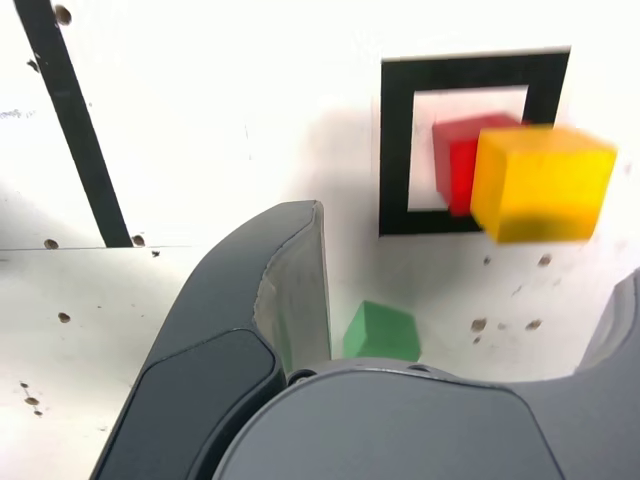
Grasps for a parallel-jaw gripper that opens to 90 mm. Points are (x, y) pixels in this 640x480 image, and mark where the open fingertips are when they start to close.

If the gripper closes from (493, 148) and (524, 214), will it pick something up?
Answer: No

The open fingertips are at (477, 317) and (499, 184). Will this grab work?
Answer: No

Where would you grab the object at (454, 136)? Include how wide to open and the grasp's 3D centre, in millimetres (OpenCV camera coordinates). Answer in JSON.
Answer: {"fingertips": [[511, 252], [521, 80]], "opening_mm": 85, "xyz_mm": [94, -31, 184]}

